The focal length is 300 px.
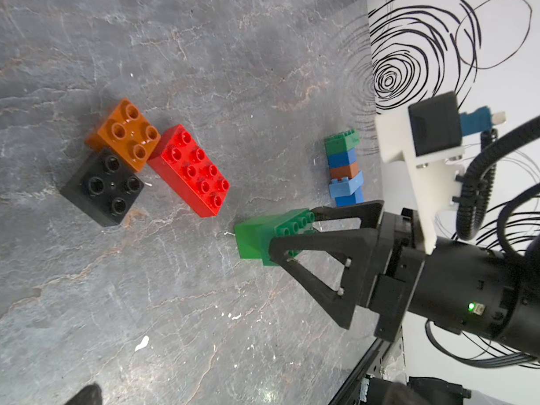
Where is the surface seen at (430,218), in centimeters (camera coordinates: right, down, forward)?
(10.7, 1.1, 21.2)

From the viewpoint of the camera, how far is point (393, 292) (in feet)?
0.631

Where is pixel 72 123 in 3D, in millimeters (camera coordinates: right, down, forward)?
(-119, -44, 171)

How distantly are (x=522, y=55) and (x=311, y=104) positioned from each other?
1.554 ft

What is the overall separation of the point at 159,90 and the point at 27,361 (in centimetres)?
18.6

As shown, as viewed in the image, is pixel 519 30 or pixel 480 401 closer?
pixel 480 401

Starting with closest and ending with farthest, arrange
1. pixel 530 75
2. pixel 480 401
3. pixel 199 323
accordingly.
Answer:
1. pixel 199 323
2. pixel 480 401
3. pixel 530 75

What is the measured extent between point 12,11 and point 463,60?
77.4 cm

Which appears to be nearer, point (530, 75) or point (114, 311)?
point (114, 311)

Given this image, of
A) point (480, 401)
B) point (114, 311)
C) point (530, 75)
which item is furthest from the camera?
point (530, 75)

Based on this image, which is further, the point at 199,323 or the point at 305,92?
the point at 305,92

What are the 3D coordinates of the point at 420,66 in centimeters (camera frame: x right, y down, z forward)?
(33.2, -27.9, 72.4)

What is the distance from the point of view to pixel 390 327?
197mm

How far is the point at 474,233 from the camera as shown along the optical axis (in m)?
0.231

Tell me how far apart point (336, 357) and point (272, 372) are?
6.86 inches

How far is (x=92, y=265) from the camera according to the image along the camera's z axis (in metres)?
0.169

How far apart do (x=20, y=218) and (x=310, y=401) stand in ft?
1.203

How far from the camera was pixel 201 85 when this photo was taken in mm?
264

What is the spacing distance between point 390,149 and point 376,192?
0.490 m

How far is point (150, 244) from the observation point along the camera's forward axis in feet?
0.670

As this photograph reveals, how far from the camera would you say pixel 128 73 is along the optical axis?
8.11 inches

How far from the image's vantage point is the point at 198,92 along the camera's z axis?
261 millimetres

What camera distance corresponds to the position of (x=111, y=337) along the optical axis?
0.172 m
